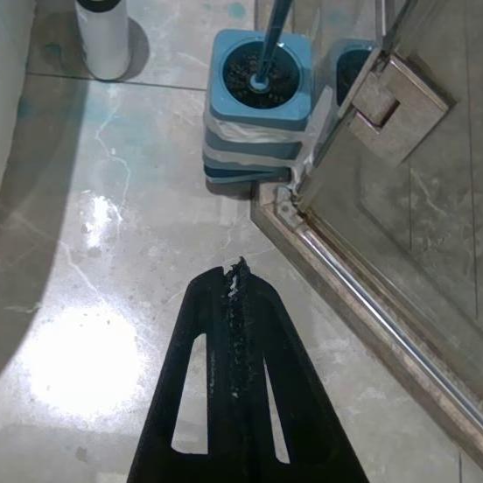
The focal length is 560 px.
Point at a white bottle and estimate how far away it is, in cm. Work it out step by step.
Pixel: (104, 35)
Edge pixels: (81, 41), (128, 38)
Span in the image = sqrt((128 - 81)^2 + (41 - 38)^2) = 47 px
Actual span: about 5.6 cm
Depth = focal length * actual span / span in the image = 560 * 5.6 / 47 = 66.7 cm
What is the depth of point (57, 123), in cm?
70.9
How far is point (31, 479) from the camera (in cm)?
60.5
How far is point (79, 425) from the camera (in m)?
0.619
